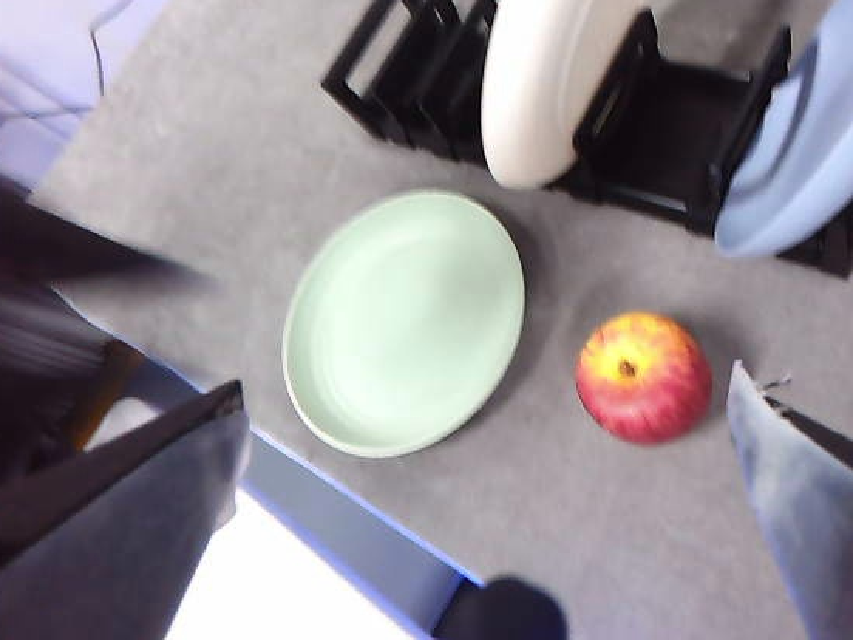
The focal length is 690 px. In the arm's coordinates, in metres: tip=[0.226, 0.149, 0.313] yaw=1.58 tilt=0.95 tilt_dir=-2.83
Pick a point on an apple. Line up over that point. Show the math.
Apple: at (643, 370)
Where the gripper would land: (705, 573)
Gap right in the image ≈ -0.009 m
Gap up in the image ≈ 0.092 m
Image right, in the arm's axes = (cos(yaw), sin(yaw)) = (cos(1.58), sin(1.58)) = (-0.009, 1.000)
Image up, in the arm's axes = (-sin(yaw), cos(yaw)) = (-1.000, -0.009)
Move = gap right × image right + gap up × image up = -0.009 × (-0.009, 1.000) + 0.092 × (-1.000, -0.009) = (-0.092, -0.010) m
New position = tip + move = (0.226, 0.149) + (-0.092, -0.010) = (0.134, 0.139) m
Distance to move = √((-0.092)² + (-0.010)²) = 0.093 m
Lined up before moving (within 0.02 m)? 0.093 ≥ 0.02, so no
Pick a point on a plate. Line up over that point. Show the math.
Plate: at (402, 326)
Where the gripper would land: (705, 573)
Gap right in the image ≈ -0.196 m
Gap up in the image ≈ 0.175 m
Image right, in the arm's axes = (cos(yaw), sin(yaw)) = (cos(1.58), sin(1.58)) = (-0.009, 1.000)
Image up, in the arm's axes = (-sin(yaw), cos(yaw)) = (-1.000, -0.009)
Move = gap right × image right + gap up × image up = -0.196 × (-0.009, 1.000) + 0.175 × (-1.000, -0.009) = (-0.173, -0.198) m
New position = tip + move = (0.226, 0.149) + (-0.173, -0.198) = (0.053, -0.049) m
Distance to move = √((-0.173)² + (-0.198)²) = 0.263 m
Lined up before moving (within 0.02 m)? 0.263 ≥ 0.02, so no
